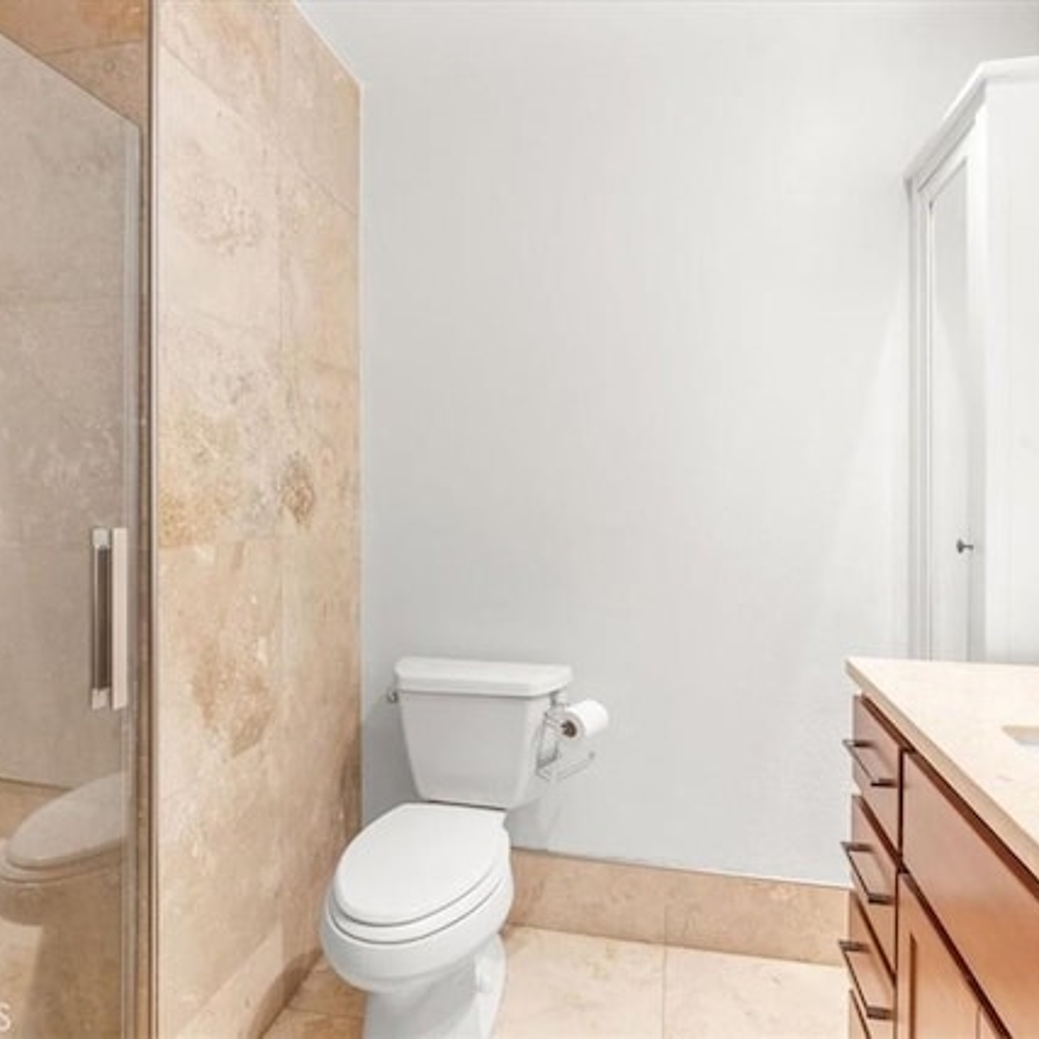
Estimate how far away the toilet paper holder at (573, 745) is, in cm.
182.0
